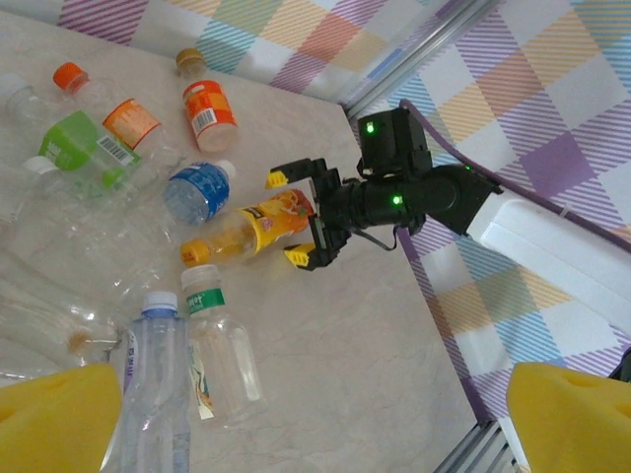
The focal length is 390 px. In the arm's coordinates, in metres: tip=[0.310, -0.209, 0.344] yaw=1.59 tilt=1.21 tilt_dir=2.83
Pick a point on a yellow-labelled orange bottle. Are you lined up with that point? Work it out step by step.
Yellow-labelled orange bottle: pixel (252, 229)
Going straight down, the gripper lands: below the picture
Error right in the picture ≈ 0.126 m
Error up in the picture ≈ 0.255 m
Picture right, in the arm's axes = (cos(yaw), sin(yaw)) = (cos(1.59), sin(1.59)) = (-0.019, 1.000)
Picture up, in the arm's axes = (-sin(yaw), cos(yaw)) = (-1.000, -0.019)
Move = error right × picture right + error up × picture up = 0.126 × (-0.019, 1.000) + 0.255 × (-1.000, -0.019) = (-0.257, 0.121) m
New position = tip + move = (0.310, -0.209) + (-0.257, 0.121) = (0.053, -0.088) m
Length of the move = √((-0.257)² + 0.121²) = 0.284 m
Lined up (within 0.02 m)? 0.284 ≥ 0.02, so no
